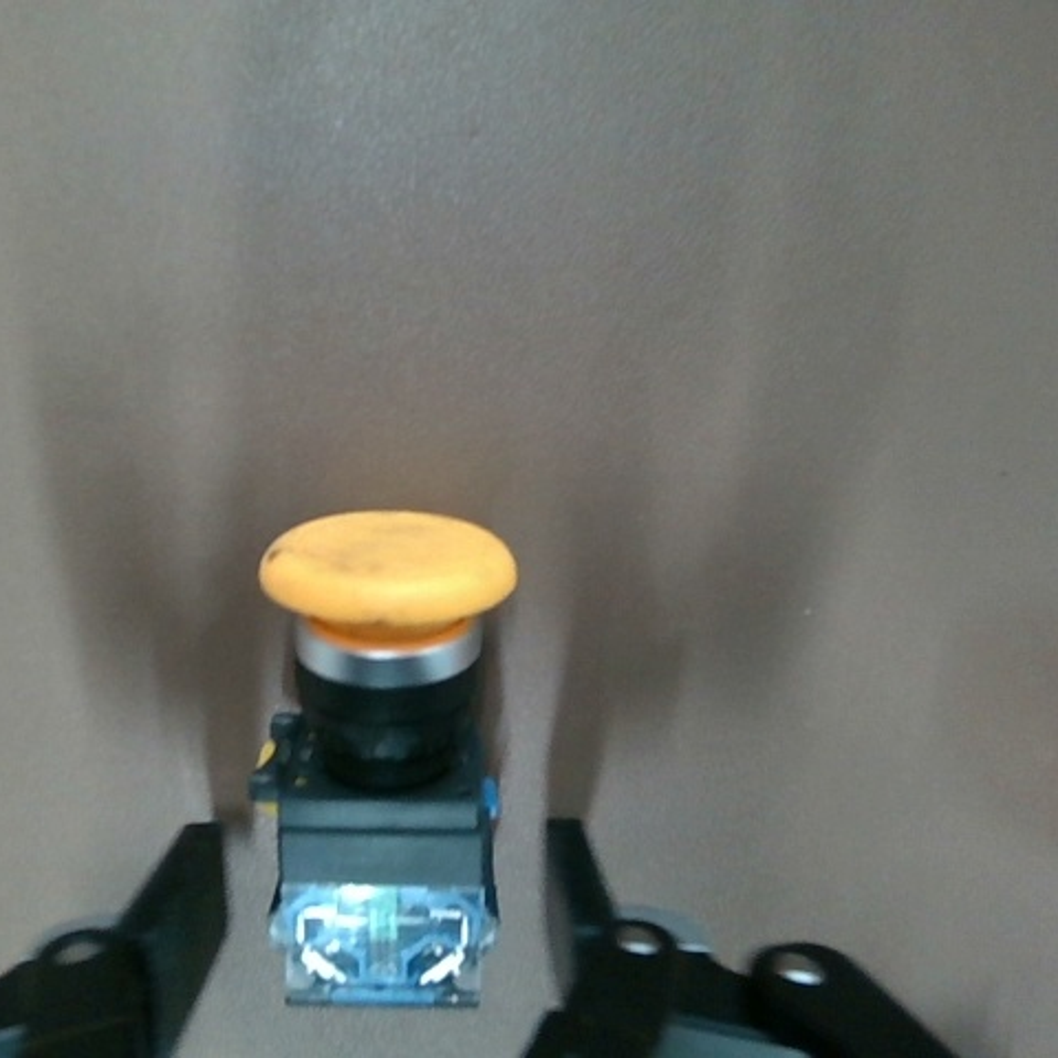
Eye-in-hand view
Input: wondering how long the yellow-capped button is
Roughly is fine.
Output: 4 centimeters
